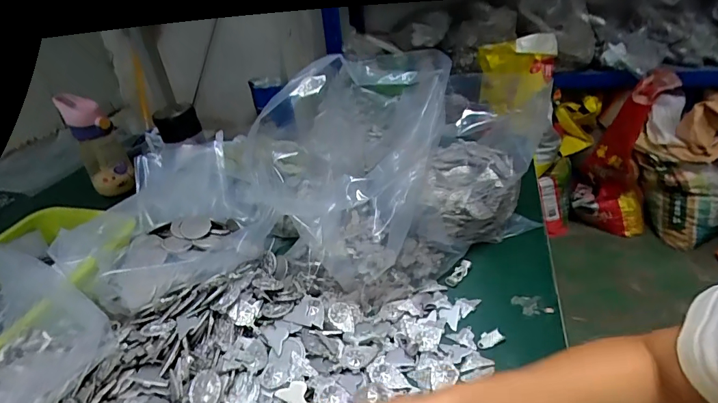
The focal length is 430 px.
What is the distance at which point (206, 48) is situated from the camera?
91.71 inches

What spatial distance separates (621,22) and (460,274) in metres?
1.835

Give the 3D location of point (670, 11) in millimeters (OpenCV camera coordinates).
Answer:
(1225, -746, 1684)

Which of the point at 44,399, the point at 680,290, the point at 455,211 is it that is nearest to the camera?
the point at 44,399

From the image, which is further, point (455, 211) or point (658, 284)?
point (658, 284)

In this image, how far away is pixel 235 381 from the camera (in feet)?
1.456

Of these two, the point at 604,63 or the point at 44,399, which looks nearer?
the point at 44,399

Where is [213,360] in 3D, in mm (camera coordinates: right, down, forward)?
(-153, 168, 449)

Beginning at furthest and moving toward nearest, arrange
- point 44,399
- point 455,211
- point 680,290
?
point 680,290 → point 455,211 → point 44,399

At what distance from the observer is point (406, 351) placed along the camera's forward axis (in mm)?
466

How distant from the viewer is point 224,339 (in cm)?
46.8

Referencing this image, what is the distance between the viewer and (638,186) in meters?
1.673

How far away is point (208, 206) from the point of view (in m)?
0.703

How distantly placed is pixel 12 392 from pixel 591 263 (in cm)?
174.0

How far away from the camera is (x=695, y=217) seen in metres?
1.561

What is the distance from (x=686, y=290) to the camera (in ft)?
5.135

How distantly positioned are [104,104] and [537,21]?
6.758ft

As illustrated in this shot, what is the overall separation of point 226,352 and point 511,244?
0.401 metres

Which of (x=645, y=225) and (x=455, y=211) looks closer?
(x=455, y=211)

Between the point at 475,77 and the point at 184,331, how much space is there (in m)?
1.356

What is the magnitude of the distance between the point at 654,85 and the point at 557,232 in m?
0.628

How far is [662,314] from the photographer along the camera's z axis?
1.530 metres

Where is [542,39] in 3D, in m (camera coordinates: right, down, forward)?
(0.626, -0.554, 1.461)
